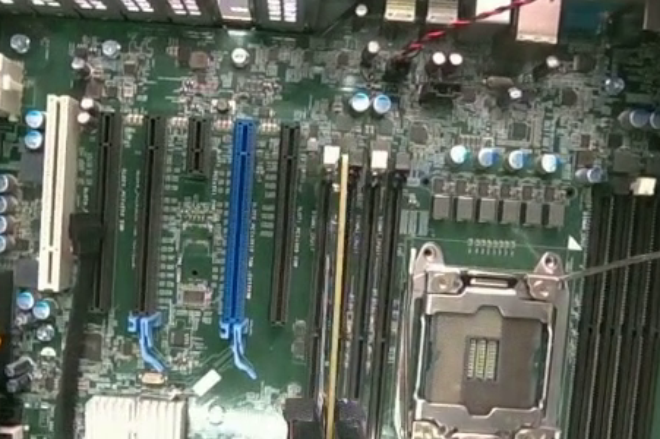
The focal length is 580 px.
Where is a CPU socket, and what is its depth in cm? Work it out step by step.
Pixel: (485, 332)
Endpoints: (398, 349), (563, 363)
Apparent span = sqrt((563 - 398)^2 + (363 - 349)^2) = 166 px
Actual span: about 7.8 cm
Depth = focal length * actual span / apparent span = 580 * 7.8 / 166 = 27.3 cm
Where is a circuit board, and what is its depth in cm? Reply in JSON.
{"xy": [208, 109], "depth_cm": 26.5}
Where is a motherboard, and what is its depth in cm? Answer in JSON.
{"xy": [423, 296], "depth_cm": 26.6}
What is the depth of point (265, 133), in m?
0.265
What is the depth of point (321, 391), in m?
0.270
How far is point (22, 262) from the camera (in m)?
0.265
